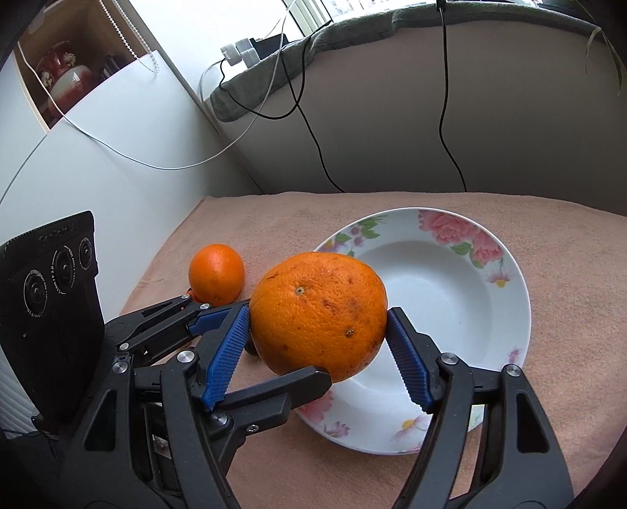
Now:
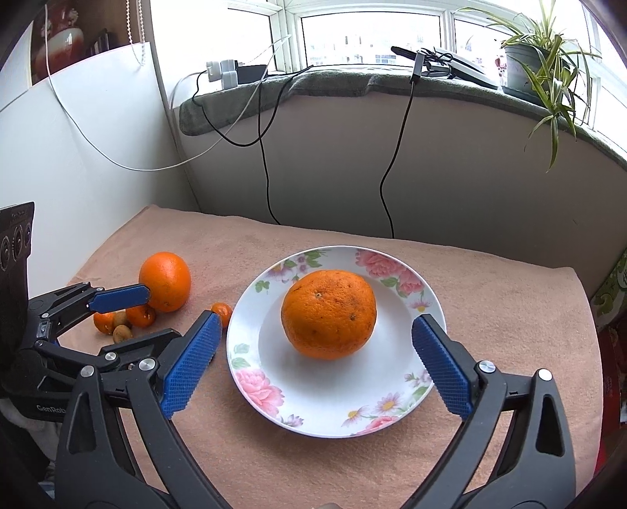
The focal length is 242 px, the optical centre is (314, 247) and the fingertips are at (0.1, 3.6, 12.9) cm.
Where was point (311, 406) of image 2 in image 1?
[363, 411]
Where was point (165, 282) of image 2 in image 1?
[213, 276]
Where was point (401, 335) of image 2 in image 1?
[476, 318]
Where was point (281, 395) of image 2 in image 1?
[330, 397]
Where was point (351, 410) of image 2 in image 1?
[406, 420]
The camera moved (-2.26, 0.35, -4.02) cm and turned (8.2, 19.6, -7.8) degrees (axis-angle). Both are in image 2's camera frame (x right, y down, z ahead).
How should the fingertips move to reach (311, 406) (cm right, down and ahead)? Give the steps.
In image 1: (363, 411)
Lens distortion: noticeable, but triangulation still works here
Without the rotation = (363, 411) rotated by (-8.2, -19.6, 7.8) degrees = (252, 469)
Disparity in y = 469 − 406 = 63 px
Pixels from centre = 469 − 247 = 222 px
Depth = (focal length × move down − pixels from centre × move ahead) ÷ disparity = (242 × 0.35 − 222 × (-4.02)) ÷ 63 = (84.7 − (-892.44)) ÷ 63 = 977.14 ÷ 63 = 15.5 cm
Right of the camera ≈ -0.3 cm
Down from the camera ≈ 12.1 cm
Offset = (right, down, depth) − fingertips = (-0.3, 12.1, 15.5) − (0.1, 3.6, 12.9) = (-0.4, 8.5, 2.6) cm
If I closed now, would that point be between the fingertips? no
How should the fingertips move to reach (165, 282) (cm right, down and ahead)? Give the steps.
In image 1: (213, 276)
Lens distortion: too large to triangulate
Depth ≈ 21.3 cm
Right of the camera ≈ -15.4 cm
Down from the camera ≈ 3.6 cm
Offset = (right, down, depth) − fingertips = (-15.4, 3.6, 21.3) − (0.1, 3.6, 12.9) = (-15.5, 0.0, 8.4) cm
If I closed now, would that point be between the fingertips? no
